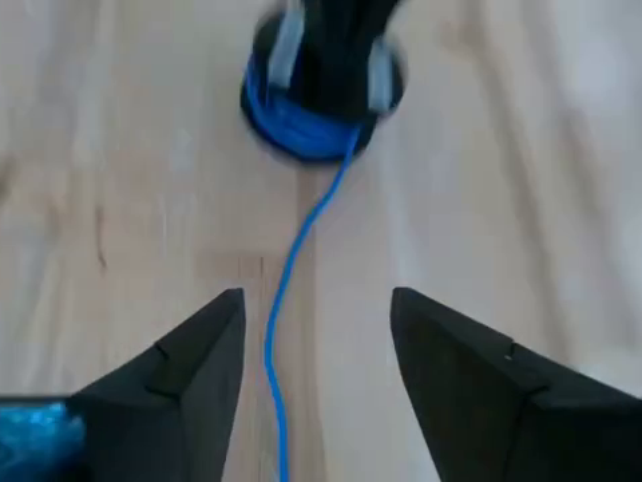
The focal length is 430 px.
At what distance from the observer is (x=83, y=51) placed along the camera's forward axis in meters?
0.18

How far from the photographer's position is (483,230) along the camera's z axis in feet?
0.74

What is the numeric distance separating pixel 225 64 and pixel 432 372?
175mm

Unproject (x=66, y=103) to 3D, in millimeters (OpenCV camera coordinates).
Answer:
(-106, -57, 169)

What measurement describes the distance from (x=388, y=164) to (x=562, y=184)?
4.30 inches

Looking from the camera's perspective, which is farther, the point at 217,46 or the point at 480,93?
the point at 480,93

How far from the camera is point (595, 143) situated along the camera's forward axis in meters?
0.28

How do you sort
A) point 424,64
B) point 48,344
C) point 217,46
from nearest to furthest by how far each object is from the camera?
point 48,344, point 217,46, point 424,64

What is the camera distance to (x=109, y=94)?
0.18 meters

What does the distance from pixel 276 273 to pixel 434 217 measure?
86mm

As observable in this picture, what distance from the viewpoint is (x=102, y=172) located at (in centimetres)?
16.6

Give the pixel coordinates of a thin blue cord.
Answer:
(269, 334)

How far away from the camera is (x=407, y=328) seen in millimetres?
96

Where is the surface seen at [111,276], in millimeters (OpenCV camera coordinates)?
(-78, 13, 154)

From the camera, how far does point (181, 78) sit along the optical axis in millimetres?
192

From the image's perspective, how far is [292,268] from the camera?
0.594ft

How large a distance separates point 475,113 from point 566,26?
0.13 metres

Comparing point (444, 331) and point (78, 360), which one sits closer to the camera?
point (444, 331)
